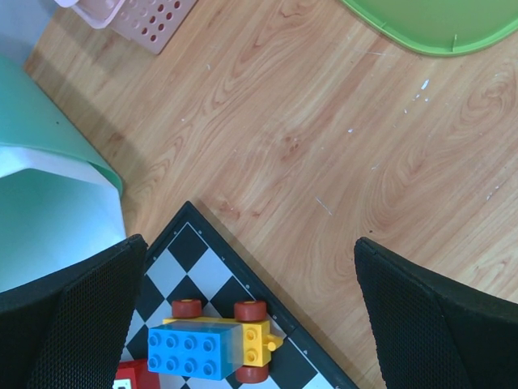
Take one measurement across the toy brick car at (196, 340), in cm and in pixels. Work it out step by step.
Physical size ≈ 10.4 cm
Opposite edges: (148, 339), (282, 342)
Apparent size = √((282 - 148)² + (342 - 339)²) = 134 px
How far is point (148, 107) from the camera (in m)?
0.412
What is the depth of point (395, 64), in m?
0.302
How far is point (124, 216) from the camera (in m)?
0.408
